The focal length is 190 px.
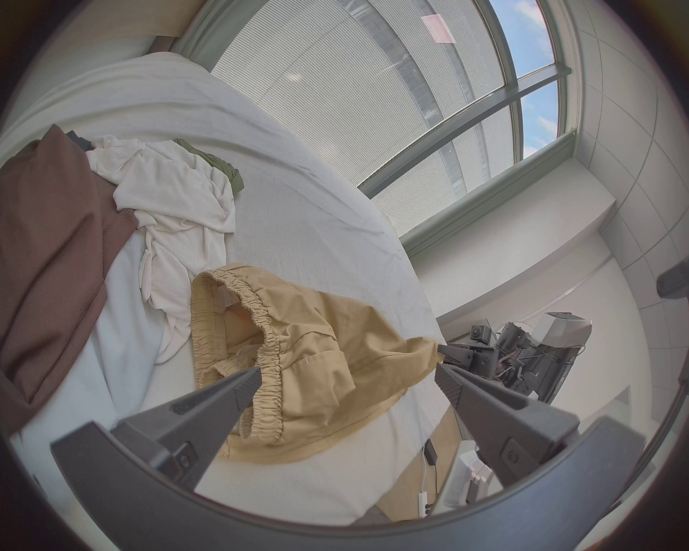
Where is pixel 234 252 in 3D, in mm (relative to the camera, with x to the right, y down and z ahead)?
(-172, -37, 265)

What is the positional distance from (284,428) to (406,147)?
5.427 ft

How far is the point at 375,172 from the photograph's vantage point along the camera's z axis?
137.4cm

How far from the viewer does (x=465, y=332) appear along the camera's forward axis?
2090mm

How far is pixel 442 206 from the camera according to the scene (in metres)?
1.67

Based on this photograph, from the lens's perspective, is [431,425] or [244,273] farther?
[431,425]

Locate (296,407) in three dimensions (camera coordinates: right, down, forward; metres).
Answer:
(-0.044, 0.121, 0.145)

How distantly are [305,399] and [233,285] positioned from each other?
0.435 feet

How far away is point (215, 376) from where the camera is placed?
150 mm

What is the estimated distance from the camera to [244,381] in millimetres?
73

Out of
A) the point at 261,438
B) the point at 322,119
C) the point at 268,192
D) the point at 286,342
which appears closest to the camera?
the point at 261,438

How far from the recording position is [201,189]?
0.680ft

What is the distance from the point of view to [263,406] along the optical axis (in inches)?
5.36

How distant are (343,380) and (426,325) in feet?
2.69

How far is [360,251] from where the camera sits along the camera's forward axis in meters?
0.67

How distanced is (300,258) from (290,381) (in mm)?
270

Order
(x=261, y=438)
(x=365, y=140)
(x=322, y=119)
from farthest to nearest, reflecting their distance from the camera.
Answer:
(x=365, y=140)
(x=322, y=119)
(x=261, y=438)

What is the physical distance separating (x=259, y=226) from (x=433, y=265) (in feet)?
6.64

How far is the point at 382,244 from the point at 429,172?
0.96 meters

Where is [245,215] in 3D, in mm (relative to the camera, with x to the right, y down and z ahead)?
(-187, -114, 318)

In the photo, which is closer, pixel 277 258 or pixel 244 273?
pixel 244 273

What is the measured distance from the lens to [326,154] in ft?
3.78

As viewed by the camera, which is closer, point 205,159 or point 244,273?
point 244,273
